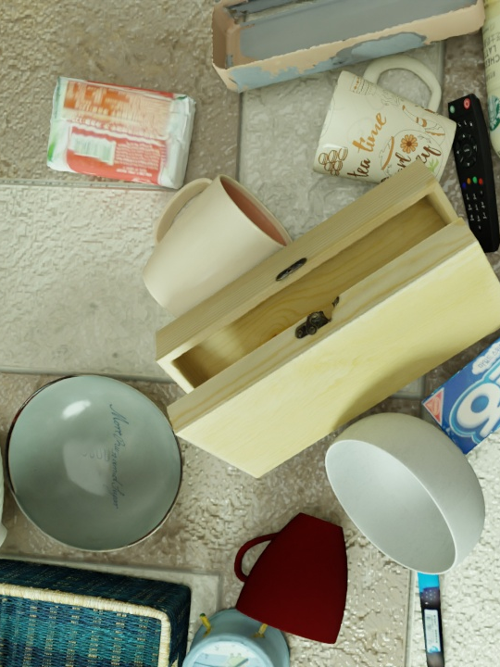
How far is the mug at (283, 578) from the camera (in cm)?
70.4
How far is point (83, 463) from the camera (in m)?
0.69
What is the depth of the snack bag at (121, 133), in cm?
71.1
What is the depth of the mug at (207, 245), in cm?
69.4
